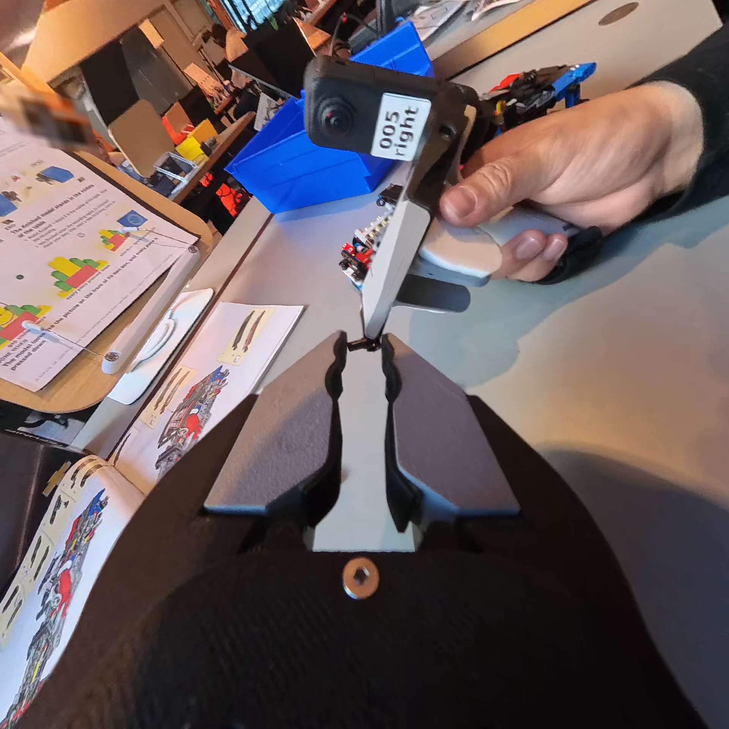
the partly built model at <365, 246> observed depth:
12.1 inches
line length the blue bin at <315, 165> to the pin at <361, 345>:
15.4 inches
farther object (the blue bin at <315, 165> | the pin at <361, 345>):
The blue bin
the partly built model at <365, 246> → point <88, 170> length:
17.3 inches
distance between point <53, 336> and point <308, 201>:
15.4 inches
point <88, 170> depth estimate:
17.0 inches
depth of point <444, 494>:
2.6 inches
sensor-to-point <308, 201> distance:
20.0 inches
